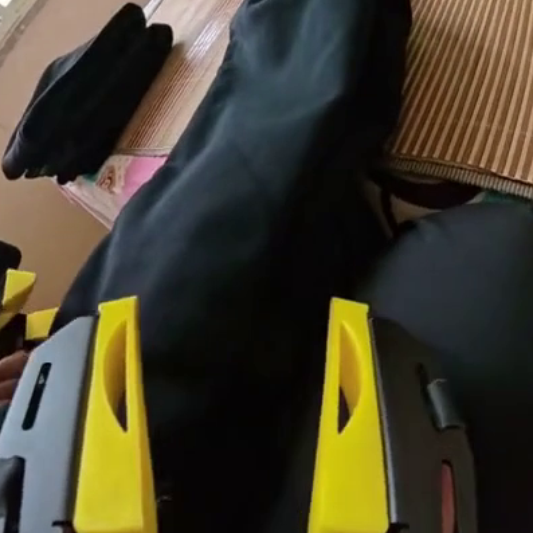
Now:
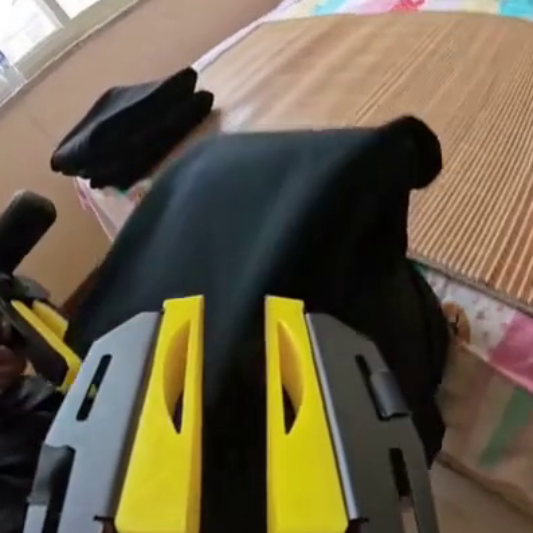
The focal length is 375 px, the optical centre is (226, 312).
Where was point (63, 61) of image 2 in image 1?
[7, 52]
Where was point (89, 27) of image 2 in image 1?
[24, 8]
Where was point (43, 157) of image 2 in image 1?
hidden
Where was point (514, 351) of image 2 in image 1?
out of view
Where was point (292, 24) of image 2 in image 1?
out of view
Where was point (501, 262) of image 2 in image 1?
out of view
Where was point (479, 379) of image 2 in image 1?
out of view
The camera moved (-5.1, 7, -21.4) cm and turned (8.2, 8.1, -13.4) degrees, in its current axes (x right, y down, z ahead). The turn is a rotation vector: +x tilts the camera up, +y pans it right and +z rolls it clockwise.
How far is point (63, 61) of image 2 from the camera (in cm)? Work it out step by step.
Match in image 1: (7, 52)
Lens distortion: too large to triangulate
Estimated depth ≈ 137.2 cm
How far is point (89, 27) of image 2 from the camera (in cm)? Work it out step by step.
Match in image 1: (24, 8)
Lens distortion: too large to triangulate
Estimated depth ≈ 140.0 cm
